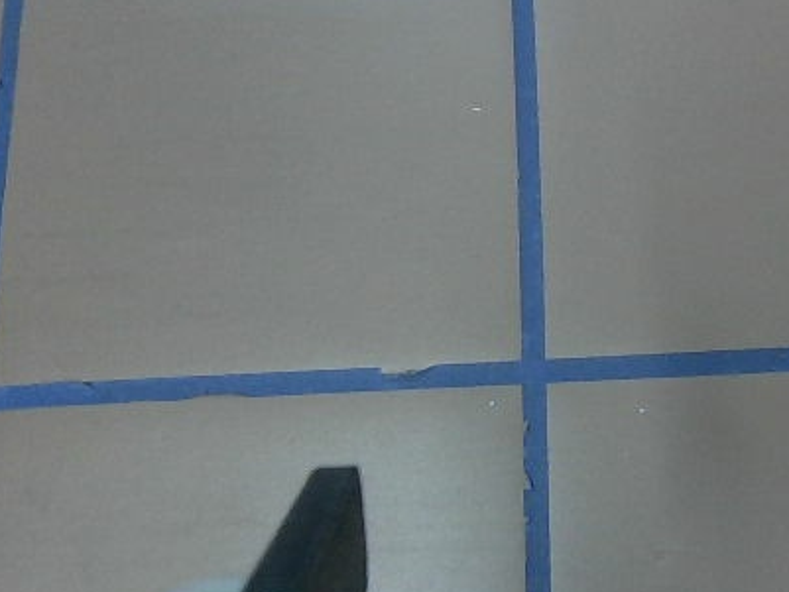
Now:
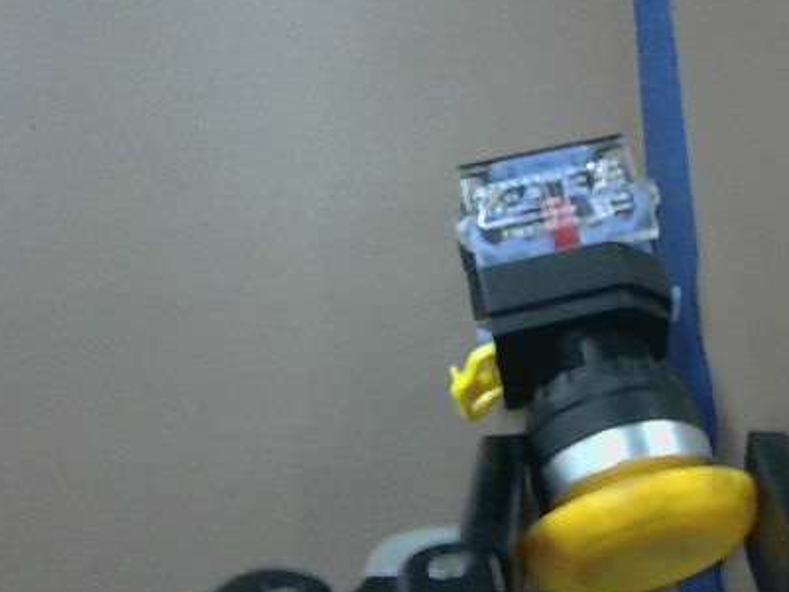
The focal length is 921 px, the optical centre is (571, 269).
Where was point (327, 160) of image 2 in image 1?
out of view
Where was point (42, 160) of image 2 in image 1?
[744, 22]
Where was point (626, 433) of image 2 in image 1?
out of view
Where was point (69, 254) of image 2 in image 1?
[780, 76]
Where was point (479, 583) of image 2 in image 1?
on the gripper
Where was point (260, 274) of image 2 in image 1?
out of view
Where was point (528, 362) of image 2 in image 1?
out of view
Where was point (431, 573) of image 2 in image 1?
on the gripper
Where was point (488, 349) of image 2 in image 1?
out of view
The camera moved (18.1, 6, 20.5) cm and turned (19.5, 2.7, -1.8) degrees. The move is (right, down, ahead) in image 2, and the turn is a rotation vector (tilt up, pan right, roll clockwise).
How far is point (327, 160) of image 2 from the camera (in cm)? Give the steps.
Match in image 1: out of view, so can't triangulate
Depth by eye ~ 21.2 cm
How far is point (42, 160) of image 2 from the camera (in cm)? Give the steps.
Match in image 1: (744, 22)
Lens distortion: small
With the camera's turn undone = (744, 22) rotated by (-19.5, -2.7, 1.8) degrees = (697, 347)
Disparity in x = 697 - 42 = 655 px
Pixels from centre = 697 - 571 = 126 px
Depth = (focal length * move right - pixels from centre * move ahead) / disparity = (921 * 18.1 - 126 * 20.5) / 655 = (16670.1 - 2583) / 655 = 14087.1 / 655 = 21.5 cm
